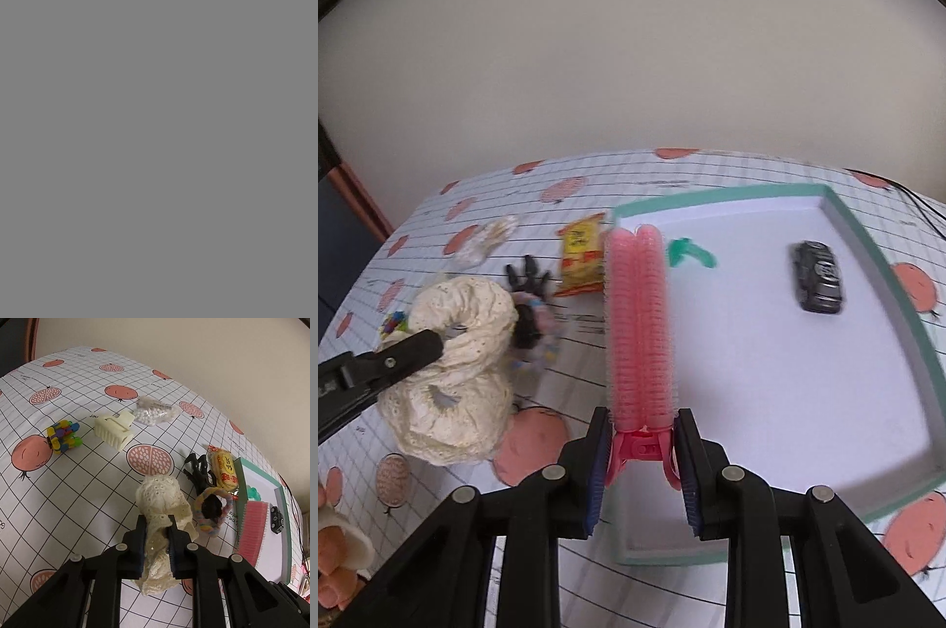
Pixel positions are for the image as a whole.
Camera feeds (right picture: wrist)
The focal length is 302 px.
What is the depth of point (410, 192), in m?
0.799
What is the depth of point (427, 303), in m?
0.151
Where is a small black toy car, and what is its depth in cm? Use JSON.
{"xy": [817, 275], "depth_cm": 18.6}
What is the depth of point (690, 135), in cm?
39.5
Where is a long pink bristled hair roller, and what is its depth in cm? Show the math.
Pixel: (637, 325)
Edges: (608, 354), (671, 353)
Size in the image = √((671 - 608)² + (354 - 353)²) = 63 px
Physical size ≈ 2.3 cm
Depth = focal length × physical size / size in the image = 302 × 2.3 / 63 = 11.0 cm
